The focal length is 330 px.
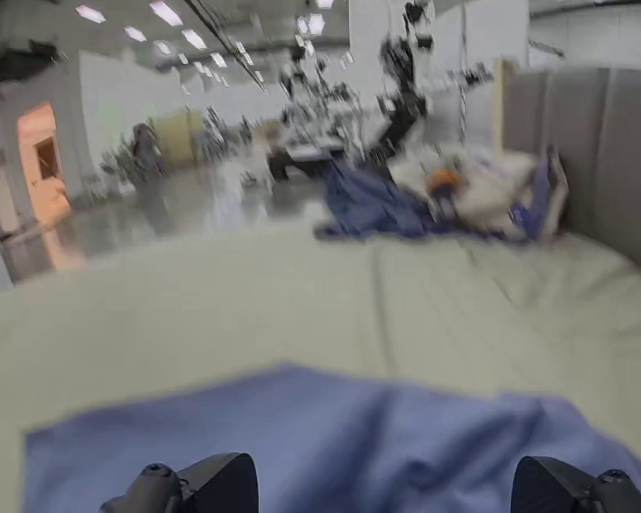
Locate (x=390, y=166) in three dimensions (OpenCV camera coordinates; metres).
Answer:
(0.153, -0.208, 0.732)

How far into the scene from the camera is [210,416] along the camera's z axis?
0.24 meters

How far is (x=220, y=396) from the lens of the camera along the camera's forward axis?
261 mm

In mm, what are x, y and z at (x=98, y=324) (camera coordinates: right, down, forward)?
(-329, 83, 419)

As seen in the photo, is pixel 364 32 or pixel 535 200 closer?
pixel 535 200

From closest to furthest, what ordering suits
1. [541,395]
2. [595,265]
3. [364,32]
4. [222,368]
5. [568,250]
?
[541,395], [222,368], [595,265], [568,250], [364,32]

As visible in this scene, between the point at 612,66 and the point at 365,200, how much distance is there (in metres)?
0.55

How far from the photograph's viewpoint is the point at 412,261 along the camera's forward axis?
1.547 ft

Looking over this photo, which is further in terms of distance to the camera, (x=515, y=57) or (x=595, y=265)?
(x=515, y=57)

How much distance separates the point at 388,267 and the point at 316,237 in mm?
185

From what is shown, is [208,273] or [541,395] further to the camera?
[208,273]

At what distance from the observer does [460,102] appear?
2.83 meters

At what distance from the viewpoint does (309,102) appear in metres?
3.54

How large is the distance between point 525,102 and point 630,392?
2.187 ft

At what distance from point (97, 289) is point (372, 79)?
561.6 centimetres

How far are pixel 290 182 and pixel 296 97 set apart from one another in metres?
0.98

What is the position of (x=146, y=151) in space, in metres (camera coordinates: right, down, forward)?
(-3.347, -2.056, 5.751)

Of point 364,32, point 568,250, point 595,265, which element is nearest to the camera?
point 595,265

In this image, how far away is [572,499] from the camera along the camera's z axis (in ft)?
0.16

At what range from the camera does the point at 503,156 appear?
23.63 inches

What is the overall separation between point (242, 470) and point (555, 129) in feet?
2.44

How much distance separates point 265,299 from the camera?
419 millimetres

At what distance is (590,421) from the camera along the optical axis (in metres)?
0.17
